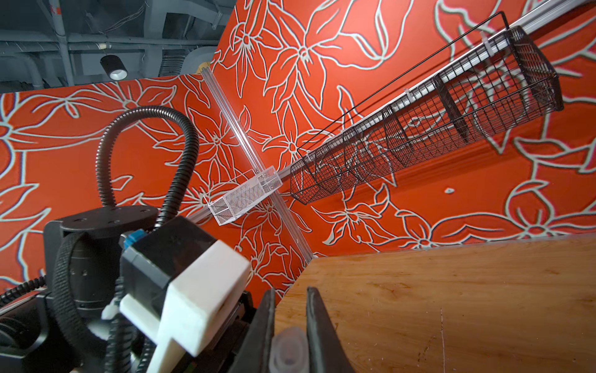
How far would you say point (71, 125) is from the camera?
0.609m

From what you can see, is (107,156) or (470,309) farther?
(470,309)

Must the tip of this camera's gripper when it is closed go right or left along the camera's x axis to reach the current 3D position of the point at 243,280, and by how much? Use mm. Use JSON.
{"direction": "left", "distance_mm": 22}

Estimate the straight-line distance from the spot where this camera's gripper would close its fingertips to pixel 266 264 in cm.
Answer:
82.9

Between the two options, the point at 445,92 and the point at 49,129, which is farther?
the point at 49,129

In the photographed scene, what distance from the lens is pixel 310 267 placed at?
89.8cm

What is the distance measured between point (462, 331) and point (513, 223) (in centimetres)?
28.9

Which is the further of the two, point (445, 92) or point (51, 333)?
point (445, 92)

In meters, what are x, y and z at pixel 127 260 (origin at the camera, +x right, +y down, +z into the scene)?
(-0.067, 0.031, 0.086)

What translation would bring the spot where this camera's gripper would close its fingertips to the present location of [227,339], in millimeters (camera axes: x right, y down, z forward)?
(-40, 45, 39)

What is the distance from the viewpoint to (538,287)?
1.217ft

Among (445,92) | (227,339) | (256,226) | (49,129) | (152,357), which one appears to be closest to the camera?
(152,357)

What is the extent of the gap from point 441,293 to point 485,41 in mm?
478

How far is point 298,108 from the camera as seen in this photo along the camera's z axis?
0.728 metres

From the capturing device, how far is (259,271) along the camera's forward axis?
0.840 m

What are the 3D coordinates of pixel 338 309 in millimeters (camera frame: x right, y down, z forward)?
(134, 342, 590)

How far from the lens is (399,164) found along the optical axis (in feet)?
1.926

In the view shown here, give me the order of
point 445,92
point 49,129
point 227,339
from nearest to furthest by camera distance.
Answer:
point 227,339, point 445,92, point 49,129

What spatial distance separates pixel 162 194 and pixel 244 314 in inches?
26.33

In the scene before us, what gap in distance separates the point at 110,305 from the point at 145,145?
0.752 meters

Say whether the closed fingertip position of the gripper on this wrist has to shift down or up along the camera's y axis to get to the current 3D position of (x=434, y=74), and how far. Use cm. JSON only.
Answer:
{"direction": "up", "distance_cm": 26.1}

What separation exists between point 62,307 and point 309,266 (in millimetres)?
868

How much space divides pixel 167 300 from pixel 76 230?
4.10 inches

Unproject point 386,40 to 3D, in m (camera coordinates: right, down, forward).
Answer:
(0.229, -0.312, 0.498)

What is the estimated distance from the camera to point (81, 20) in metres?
1.854

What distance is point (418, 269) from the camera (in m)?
0.559

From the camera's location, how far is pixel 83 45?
1.931m
